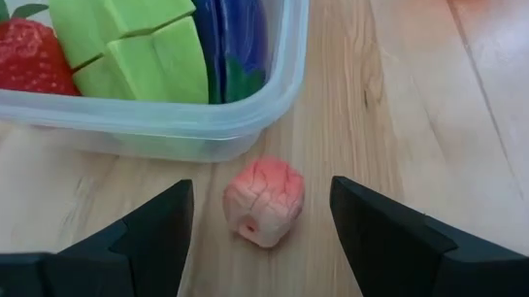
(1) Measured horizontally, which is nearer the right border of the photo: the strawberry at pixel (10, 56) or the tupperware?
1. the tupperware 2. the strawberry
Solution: 1
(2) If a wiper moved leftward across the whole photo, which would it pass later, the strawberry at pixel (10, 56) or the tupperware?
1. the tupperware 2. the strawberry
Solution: 2
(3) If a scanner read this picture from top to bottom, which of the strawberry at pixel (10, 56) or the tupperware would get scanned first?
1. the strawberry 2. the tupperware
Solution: 1
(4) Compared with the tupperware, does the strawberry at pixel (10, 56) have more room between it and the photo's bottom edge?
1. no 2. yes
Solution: 2
